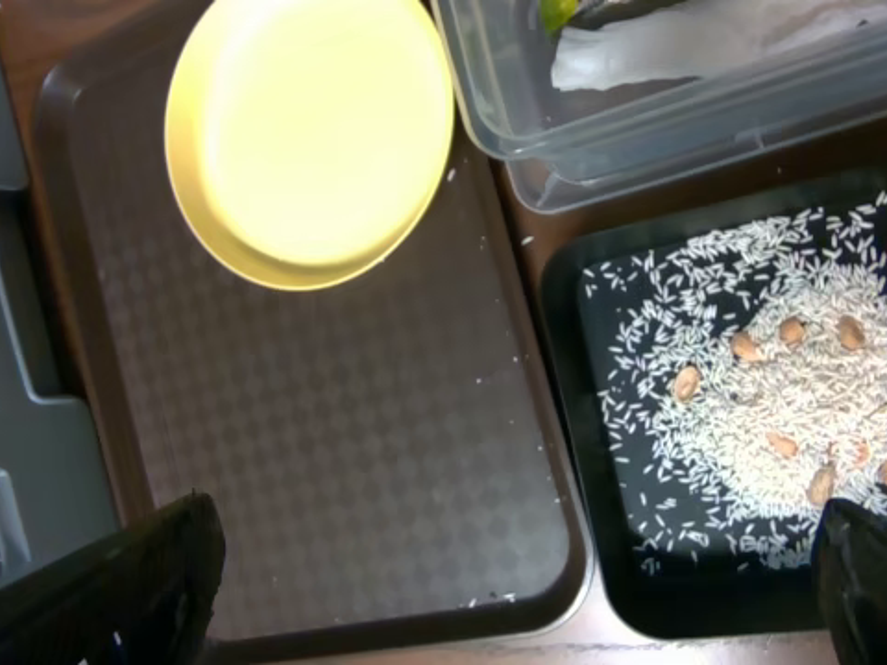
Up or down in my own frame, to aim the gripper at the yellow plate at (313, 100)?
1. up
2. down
1.
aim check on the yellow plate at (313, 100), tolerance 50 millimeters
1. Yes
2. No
2.
